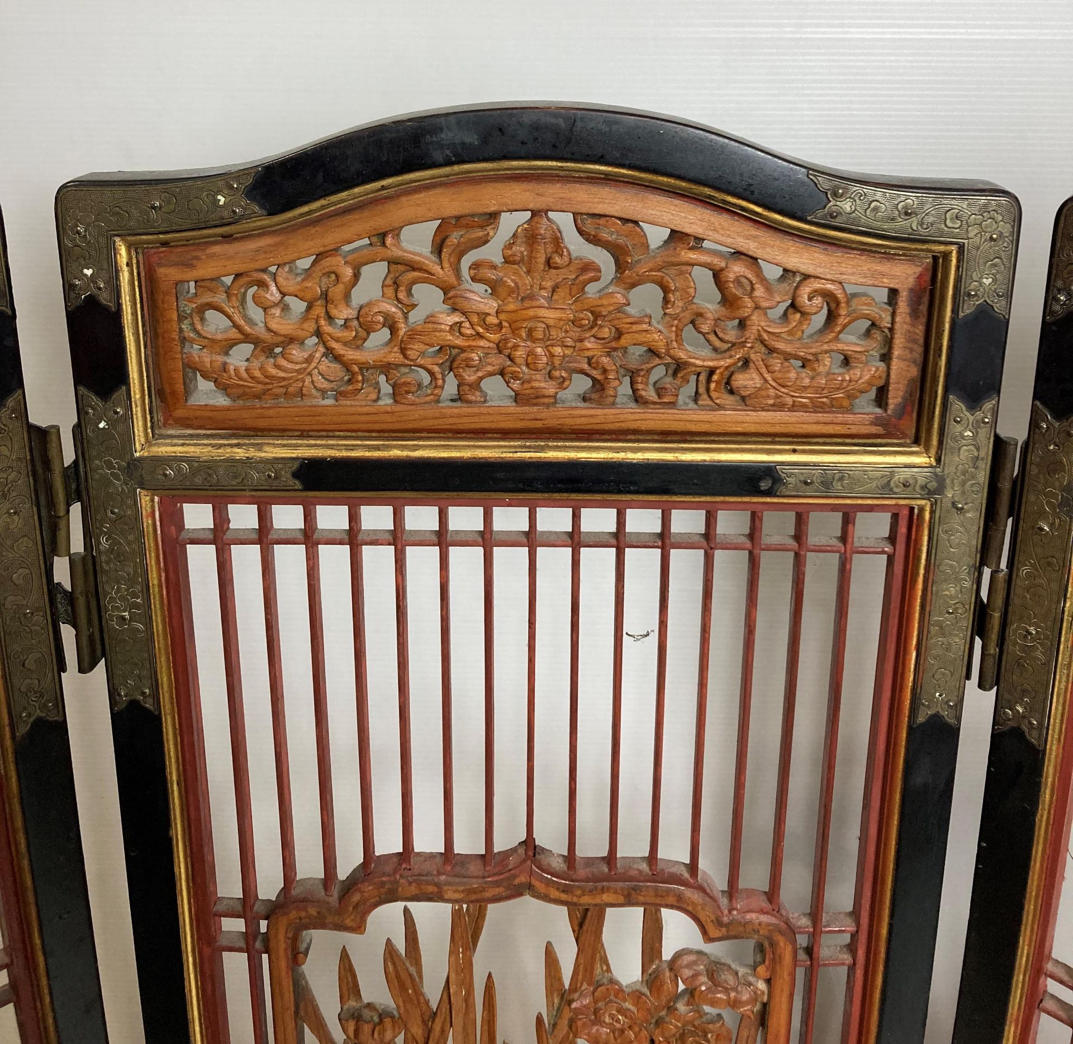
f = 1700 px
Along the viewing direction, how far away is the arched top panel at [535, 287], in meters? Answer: 0.707 m.
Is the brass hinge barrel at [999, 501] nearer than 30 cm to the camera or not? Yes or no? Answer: No.
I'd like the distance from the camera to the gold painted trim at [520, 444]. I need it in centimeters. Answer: 72.5 cm.
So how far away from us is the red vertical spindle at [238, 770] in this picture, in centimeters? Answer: 78.5 cm.
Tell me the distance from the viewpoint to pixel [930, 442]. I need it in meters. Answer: 0.716 m.
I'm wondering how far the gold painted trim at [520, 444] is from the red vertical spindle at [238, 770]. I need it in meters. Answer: 0.206 m.
